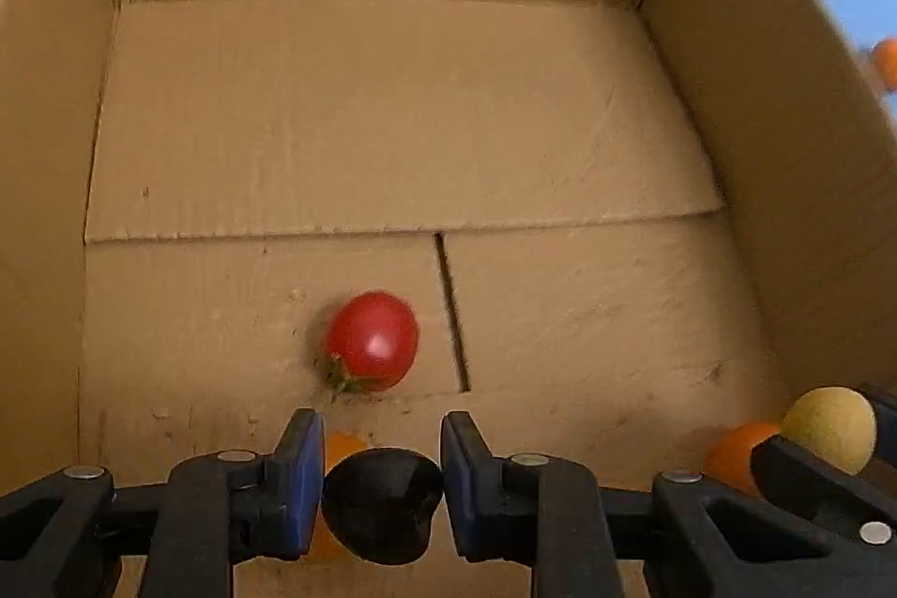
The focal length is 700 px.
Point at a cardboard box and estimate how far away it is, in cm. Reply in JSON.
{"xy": [526, 82], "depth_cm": 30.9}
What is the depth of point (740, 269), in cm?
27.4
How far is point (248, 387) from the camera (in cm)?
23.1
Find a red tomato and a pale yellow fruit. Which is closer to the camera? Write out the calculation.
Red tomato: at (375, 332), depth: about 22.3 cm
Pale yellow fruit: at (828, 421), depth: about 14.5 cm
Depths: 14.5 < 22.3
Answer: pale yellow fruit
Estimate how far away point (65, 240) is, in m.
0.223
